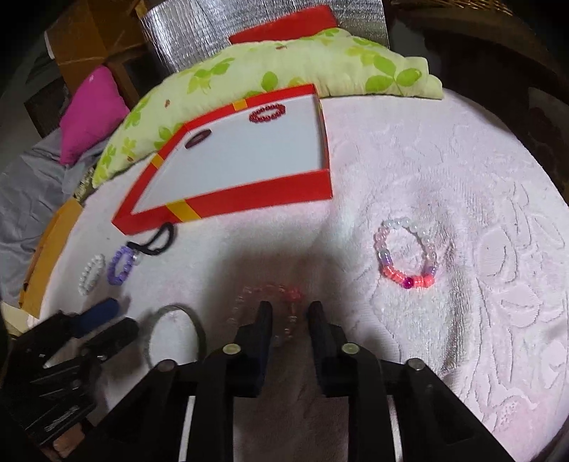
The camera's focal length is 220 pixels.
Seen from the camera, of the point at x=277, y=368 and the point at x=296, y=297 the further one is the point at x=296, y=297.
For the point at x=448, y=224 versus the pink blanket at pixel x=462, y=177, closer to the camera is the point at x=448, y=224.
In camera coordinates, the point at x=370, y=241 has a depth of 14.5 centimeters.
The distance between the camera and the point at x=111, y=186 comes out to 40.7 centimeters.
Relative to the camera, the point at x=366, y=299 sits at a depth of 12.4 centimeters.
